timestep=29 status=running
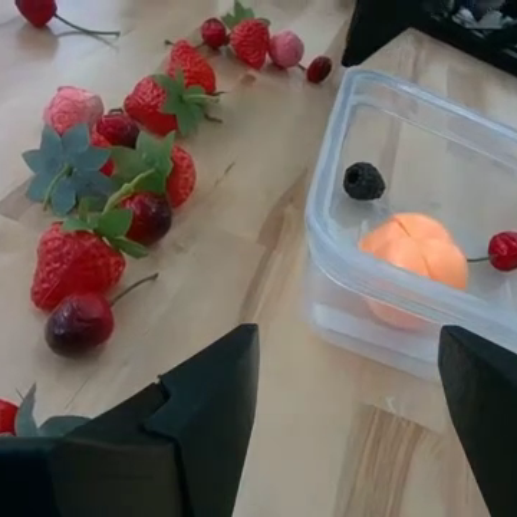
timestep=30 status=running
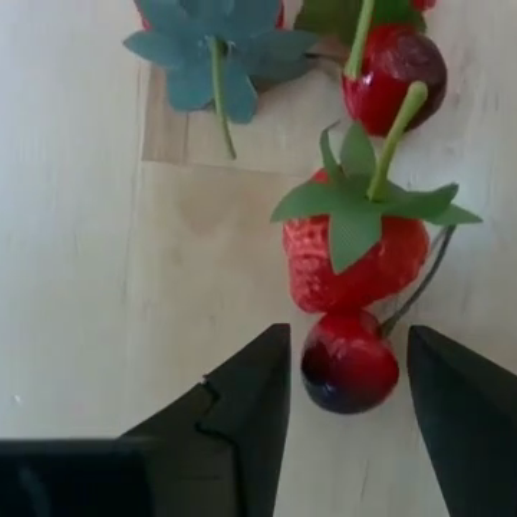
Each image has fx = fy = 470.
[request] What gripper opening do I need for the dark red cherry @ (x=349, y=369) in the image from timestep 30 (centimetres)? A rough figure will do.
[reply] About 2 centimetres, judging by the image.
